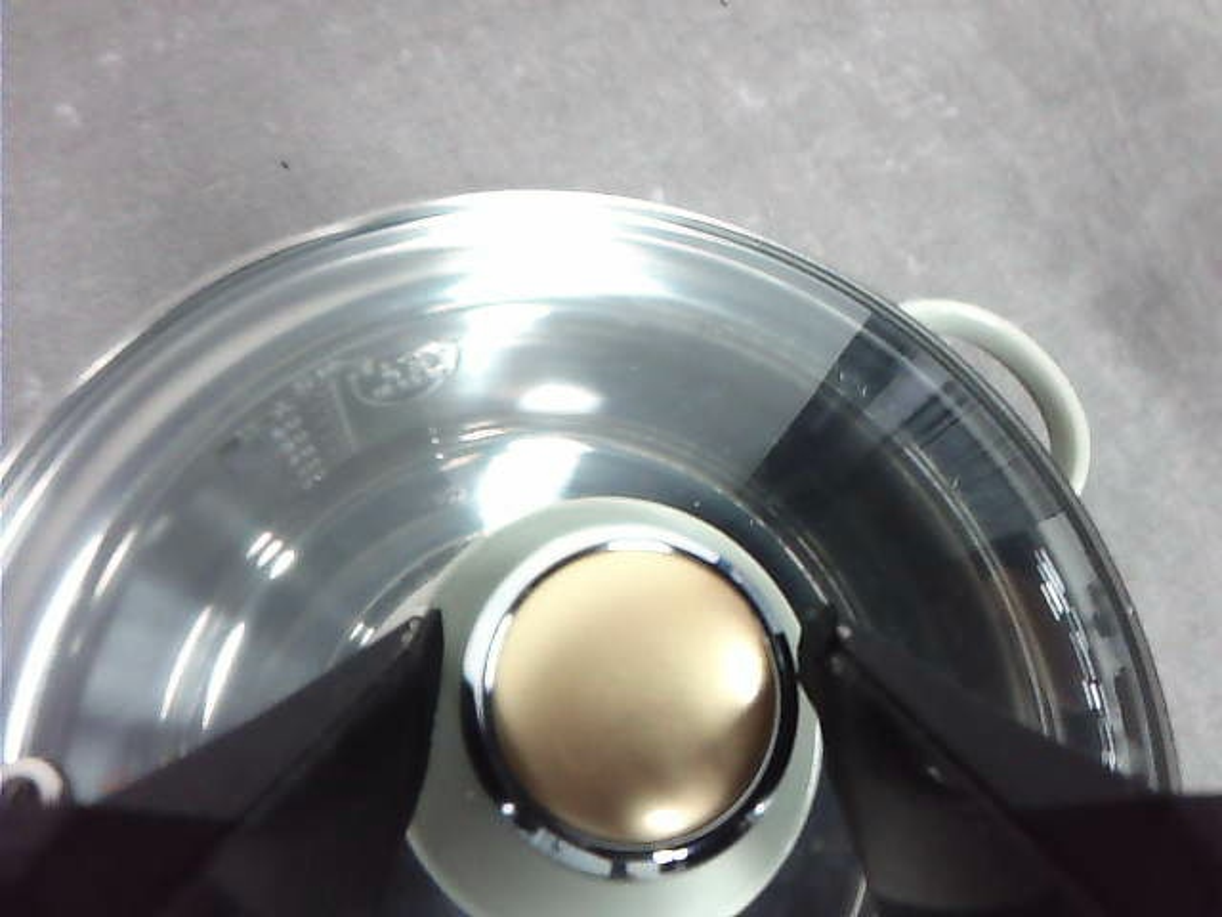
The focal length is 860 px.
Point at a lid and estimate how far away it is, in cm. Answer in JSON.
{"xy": [422, 377], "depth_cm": 21.4}
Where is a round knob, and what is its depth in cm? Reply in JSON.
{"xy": [634, 677], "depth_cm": 11.6}
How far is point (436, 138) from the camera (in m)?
0.383
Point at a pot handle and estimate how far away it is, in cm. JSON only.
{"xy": [965, 323], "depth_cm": 23.4}
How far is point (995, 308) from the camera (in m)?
0.392
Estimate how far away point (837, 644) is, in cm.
11.9
